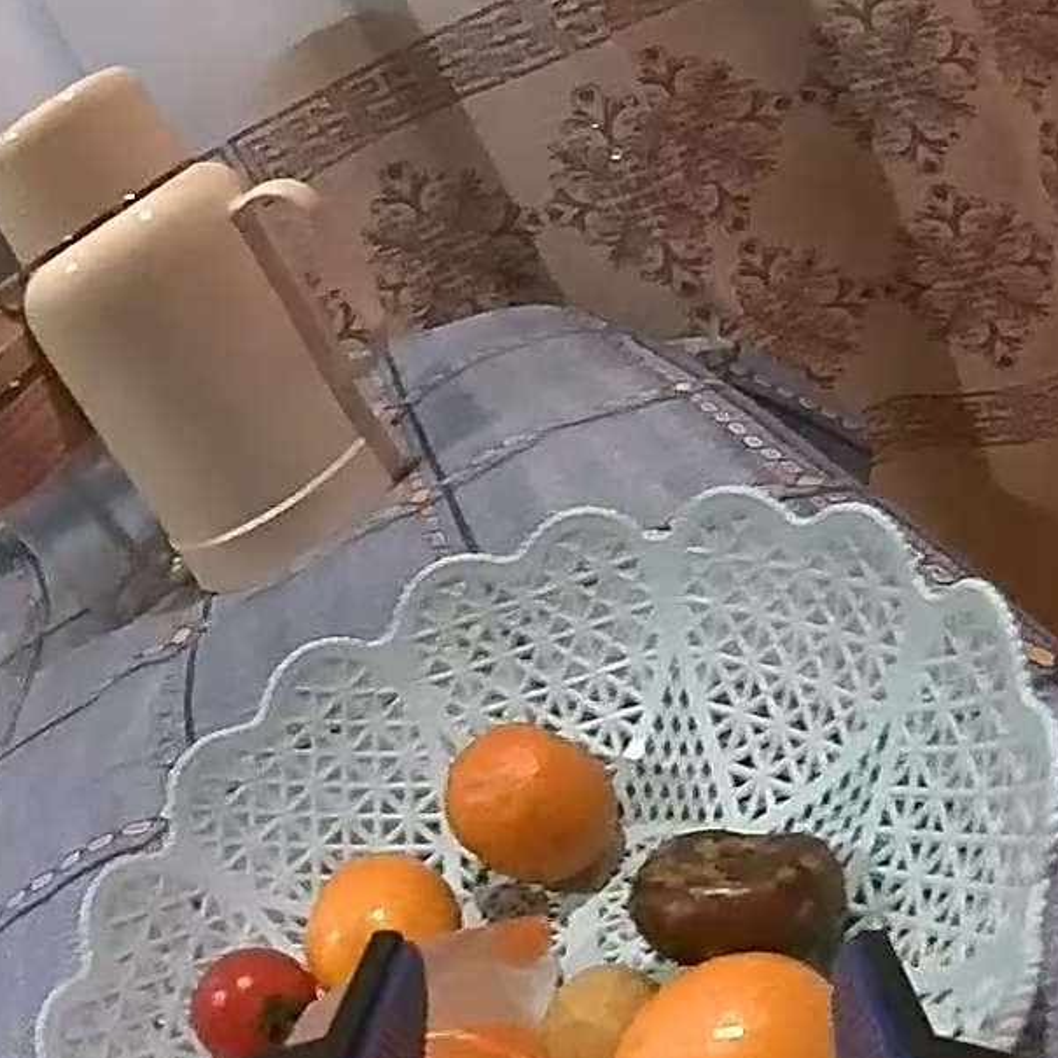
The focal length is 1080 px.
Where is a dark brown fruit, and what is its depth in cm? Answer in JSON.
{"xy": [735, 897], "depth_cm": 19.0}
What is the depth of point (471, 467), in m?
0.46
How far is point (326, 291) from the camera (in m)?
0.45
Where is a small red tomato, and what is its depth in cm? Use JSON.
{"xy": [252, 1006], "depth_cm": 21.5}
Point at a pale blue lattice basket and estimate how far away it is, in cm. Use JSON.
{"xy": [773, 665], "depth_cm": 24.8}
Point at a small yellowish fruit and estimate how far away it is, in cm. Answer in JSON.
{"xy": [598, 1025], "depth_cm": 18.4}
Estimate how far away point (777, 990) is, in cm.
16.9
